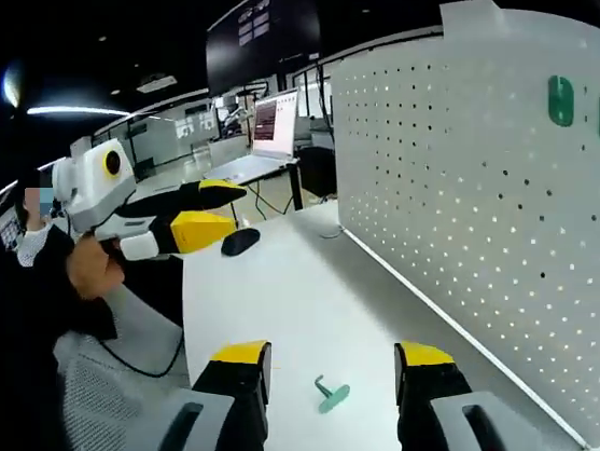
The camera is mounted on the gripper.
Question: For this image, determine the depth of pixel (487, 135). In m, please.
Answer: The camera is 0.152 metres from pixel (487, 135).

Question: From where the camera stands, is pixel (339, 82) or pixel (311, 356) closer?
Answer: Pixel (311, 356) is nearer.

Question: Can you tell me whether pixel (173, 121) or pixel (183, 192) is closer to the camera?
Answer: Pixel (183, 192) is closest.

